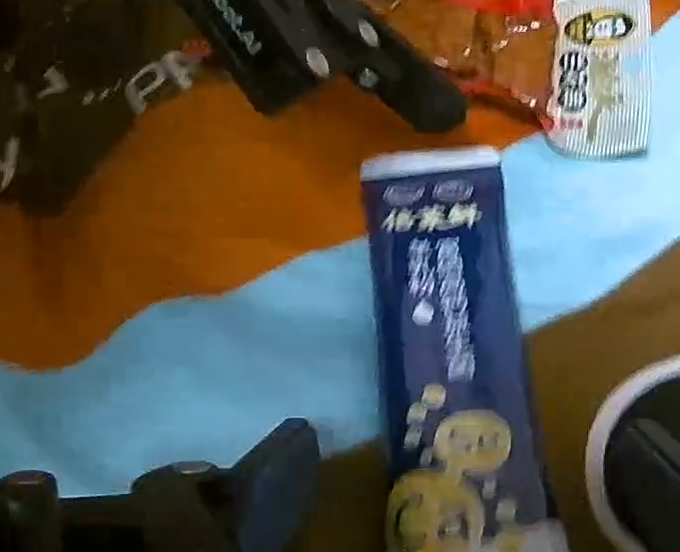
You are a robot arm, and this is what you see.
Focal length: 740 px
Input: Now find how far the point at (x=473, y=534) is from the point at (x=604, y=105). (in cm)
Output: 17.0 cm
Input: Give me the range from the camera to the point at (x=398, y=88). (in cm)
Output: 20.0 cm
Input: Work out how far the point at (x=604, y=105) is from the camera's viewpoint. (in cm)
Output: 23.9 cm
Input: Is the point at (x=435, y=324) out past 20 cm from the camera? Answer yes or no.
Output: no
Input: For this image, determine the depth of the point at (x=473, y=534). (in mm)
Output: 122 mm
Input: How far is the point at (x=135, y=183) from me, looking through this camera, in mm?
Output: 226 mm
